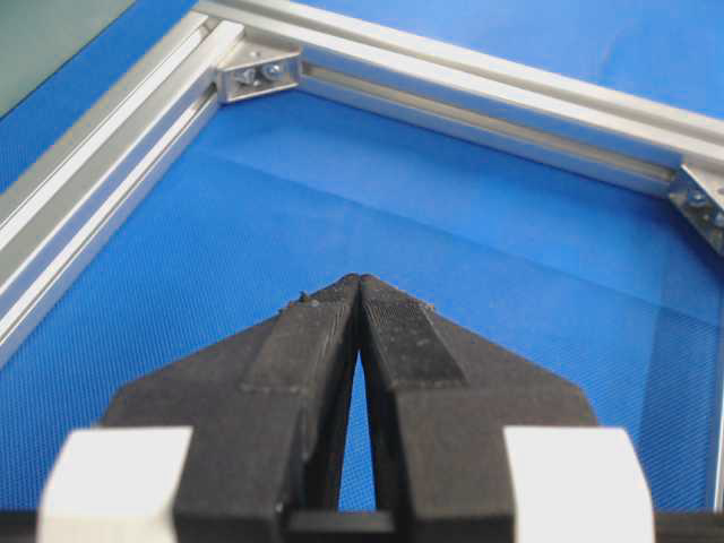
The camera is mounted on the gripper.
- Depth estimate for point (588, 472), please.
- 6.5 cm.
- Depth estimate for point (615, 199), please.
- 31.0 cm.
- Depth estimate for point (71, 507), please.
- 6.2 cm.
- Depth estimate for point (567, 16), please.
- 40.2 cm.
